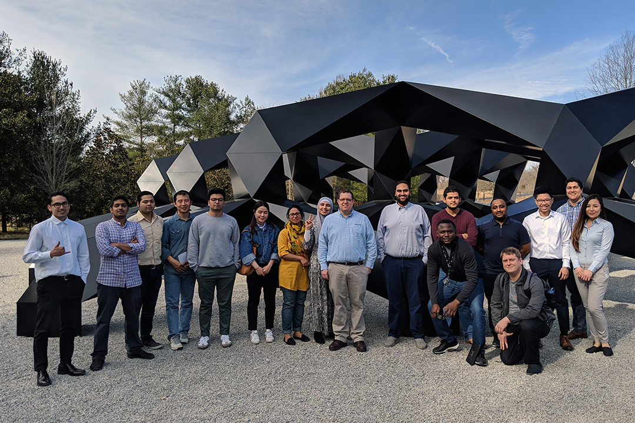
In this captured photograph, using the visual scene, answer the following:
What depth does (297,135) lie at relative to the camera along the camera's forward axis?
7.17 meters

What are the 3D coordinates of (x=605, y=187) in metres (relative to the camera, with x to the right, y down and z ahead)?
(4.68, -0.40, 6.64)

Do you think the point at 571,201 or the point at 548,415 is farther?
the point at 571,201

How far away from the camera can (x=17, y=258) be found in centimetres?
1295

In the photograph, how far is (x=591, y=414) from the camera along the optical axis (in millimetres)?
3357

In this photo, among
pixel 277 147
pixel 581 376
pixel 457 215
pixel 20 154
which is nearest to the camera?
pixel 581 376

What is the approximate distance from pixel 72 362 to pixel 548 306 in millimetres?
5310

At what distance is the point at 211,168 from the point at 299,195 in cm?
403

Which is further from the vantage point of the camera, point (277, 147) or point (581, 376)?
point (277, 147)

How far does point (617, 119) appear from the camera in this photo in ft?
19.9

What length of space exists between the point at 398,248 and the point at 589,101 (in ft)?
13.4

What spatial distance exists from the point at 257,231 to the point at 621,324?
537cm

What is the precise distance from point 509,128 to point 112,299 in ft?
19.8

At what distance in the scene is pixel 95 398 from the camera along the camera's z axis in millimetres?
3707

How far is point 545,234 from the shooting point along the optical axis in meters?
4.85

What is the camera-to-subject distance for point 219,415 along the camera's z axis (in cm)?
339

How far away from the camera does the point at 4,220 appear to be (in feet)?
75.8

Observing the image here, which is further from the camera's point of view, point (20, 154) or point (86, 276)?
point (20, 154)

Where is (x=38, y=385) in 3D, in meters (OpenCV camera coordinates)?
(-2.70, 1.68, 3.96)

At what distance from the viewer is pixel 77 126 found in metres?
24.2

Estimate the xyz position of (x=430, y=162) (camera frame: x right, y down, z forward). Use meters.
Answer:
(3.23, -1.41, 11.74)

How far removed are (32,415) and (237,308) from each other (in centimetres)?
380

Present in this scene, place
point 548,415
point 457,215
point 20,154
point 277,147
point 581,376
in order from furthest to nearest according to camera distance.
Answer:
point 20,154 → point 277,147 → point 457,215 → point 581,376 → point 548,415
